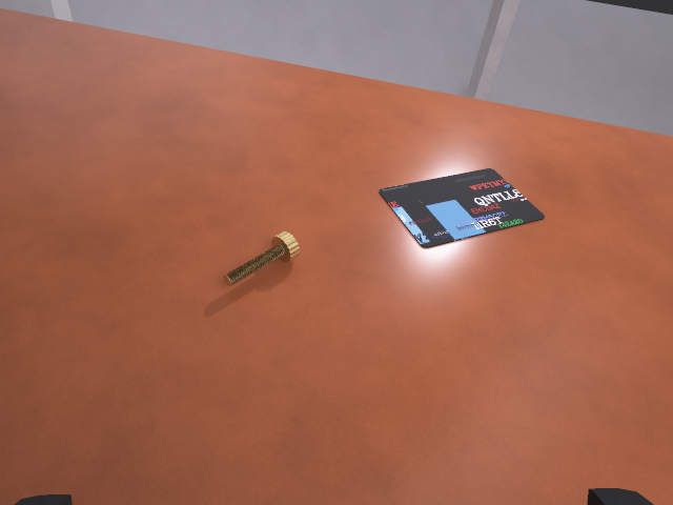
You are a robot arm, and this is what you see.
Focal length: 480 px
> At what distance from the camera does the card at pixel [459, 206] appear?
Approximately 11.2 in.
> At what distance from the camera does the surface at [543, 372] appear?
Approximately 8.1 in.
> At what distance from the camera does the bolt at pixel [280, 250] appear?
Approximately 9.1 in.
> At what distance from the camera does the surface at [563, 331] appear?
Approximately 8.8 in.
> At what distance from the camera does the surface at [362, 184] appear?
Approximately 11.5 in.
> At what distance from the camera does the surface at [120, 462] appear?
Approximately 6.4 in.
